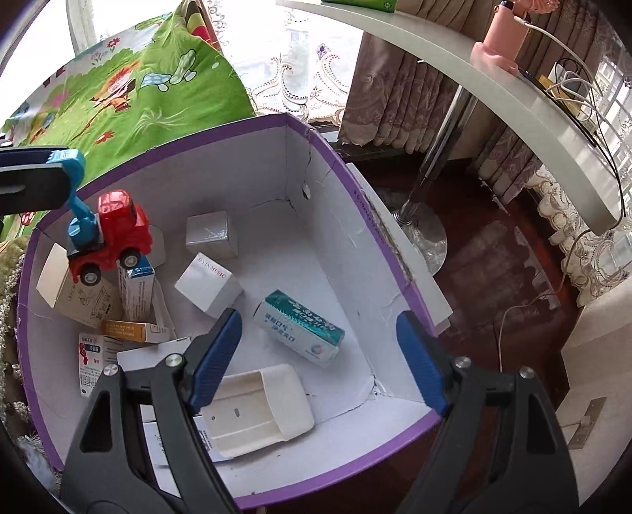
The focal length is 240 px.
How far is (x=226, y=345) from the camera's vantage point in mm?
90

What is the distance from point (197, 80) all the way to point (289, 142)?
0.154 metres

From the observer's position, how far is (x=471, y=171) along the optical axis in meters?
1.126

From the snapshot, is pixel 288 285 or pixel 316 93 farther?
pixel 316 93

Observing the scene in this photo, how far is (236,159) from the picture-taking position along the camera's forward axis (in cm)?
20.4

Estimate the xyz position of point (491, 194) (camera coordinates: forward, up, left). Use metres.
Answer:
(1.140, 0.300, -0.999)

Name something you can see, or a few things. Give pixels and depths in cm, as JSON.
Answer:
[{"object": "small teal-topped paper carton", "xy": [298, 328], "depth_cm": 17.7}, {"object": "purple-edged cardboard box", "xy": [336, 166], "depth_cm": 16.2}]

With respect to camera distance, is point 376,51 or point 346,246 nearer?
point 346,246

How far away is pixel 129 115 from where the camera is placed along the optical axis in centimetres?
19.9

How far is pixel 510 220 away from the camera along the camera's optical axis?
1.060 metres

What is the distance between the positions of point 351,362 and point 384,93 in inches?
34.02

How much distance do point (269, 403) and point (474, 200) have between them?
4.342 ft

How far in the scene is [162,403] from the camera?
0.160 feet

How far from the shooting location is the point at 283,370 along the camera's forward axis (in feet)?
0.568

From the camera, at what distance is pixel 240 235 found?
253 mm

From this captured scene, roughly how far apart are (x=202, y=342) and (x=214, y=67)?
0.917ft

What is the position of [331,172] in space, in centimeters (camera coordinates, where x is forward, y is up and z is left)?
(17.2, 5.3, -0.8)

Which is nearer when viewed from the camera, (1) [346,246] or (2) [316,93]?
(1) [346,246]
